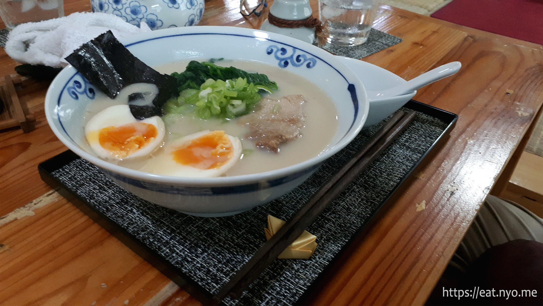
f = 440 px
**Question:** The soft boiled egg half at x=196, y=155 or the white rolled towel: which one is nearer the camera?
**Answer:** The soft boiled egg half

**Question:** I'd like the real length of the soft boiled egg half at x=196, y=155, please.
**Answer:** 6.4 cm

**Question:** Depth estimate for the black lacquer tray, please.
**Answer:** 26.5 cm

